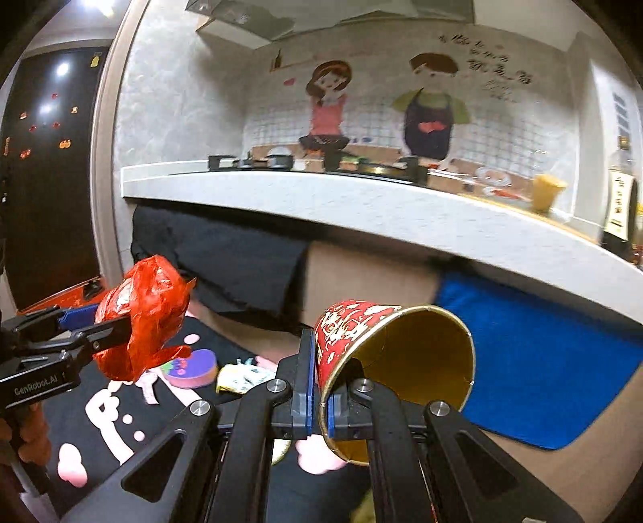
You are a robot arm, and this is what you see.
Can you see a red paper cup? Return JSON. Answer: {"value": true}
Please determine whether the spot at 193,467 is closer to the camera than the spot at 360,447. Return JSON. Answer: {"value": true}
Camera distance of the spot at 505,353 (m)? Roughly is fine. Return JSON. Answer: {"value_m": 0.21}
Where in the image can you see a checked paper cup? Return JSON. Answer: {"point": null}
